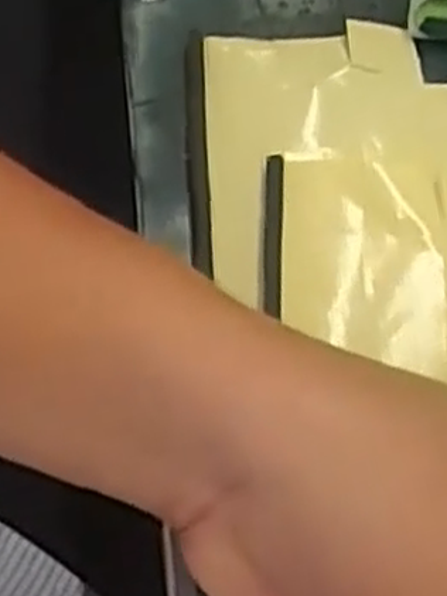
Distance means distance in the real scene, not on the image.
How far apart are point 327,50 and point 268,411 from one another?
176 millimetres

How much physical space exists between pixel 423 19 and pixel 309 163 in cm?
7.3

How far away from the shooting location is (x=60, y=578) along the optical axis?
0.42 m

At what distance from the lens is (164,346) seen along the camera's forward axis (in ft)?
0.72

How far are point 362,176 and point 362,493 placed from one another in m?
0.14

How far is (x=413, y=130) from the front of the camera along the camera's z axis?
1.120 ft

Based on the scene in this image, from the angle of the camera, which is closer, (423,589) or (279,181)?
(423,589)

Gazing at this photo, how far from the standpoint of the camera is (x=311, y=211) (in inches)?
12.74

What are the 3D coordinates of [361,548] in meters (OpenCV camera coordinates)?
(0.027, 0.049, 0.207)

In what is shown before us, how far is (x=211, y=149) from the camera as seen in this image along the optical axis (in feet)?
1.10

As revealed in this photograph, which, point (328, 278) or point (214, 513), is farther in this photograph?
point (328, 278)

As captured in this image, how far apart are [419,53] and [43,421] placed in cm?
19.8

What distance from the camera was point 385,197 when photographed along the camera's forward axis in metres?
0.32

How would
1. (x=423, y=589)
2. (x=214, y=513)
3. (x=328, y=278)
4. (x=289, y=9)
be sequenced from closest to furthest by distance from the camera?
1. (x=423, y=589)
2. (x=214, y=513)
3. (x=328, y=278)
4. (x=289, y=9)

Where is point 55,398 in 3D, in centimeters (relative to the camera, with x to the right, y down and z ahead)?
(-3.7, 2.2, 22.8)

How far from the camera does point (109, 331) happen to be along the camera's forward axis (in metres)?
0.22

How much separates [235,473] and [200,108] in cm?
15.9

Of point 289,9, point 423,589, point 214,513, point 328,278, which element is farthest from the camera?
point 289,9

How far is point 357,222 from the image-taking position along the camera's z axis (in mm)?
321

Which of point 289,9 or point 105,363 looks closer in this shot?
point 105,363

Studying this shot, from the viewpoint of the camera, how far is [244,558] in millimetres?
228

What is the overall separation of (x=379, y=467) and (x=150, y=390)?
2.02 inches

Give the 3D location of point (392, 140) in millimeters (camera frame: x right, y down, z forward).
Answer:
(57, -53, 338)
